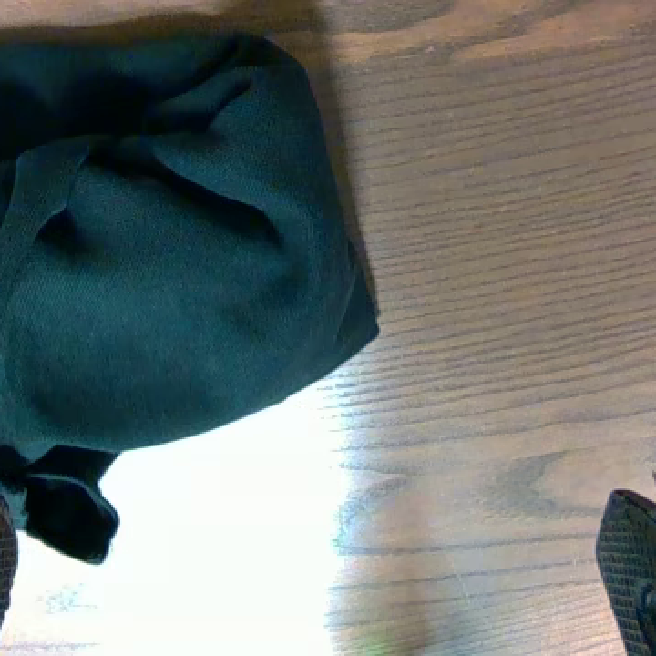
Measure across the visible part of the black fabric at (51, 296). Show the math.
Actual span: about 16.9 cm
Endpoints: (51, 46), (51, 543)
Span in pixels = 543 - 46 = 497 px
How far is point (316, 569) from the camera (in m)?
0.304
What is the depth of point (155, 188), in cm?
16.7
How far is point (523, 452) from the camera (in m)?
0.283
